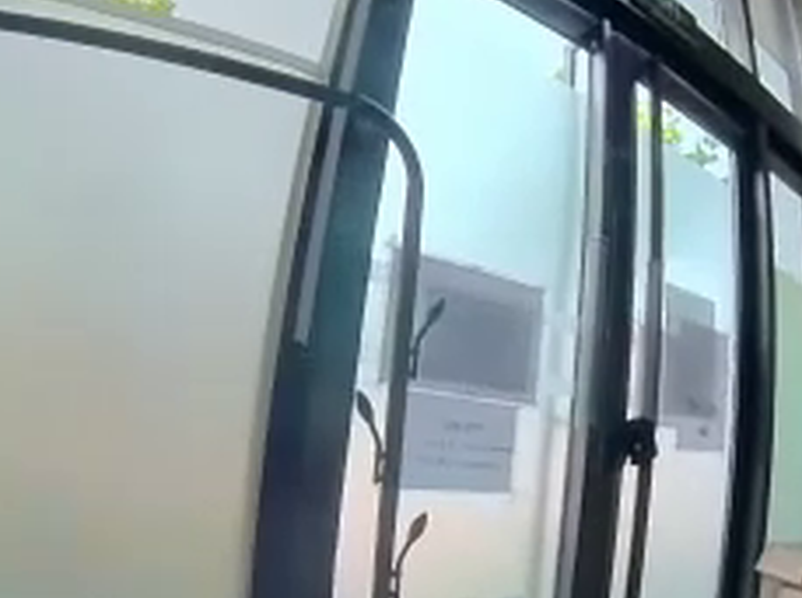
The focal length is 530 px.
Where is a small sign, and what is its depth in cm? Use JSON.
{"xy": [457, 445], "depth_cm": 117.6}
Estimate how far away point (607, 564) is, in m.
1.35
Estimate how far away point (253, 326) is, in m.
0.98
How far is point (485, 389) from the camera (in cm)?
122.1
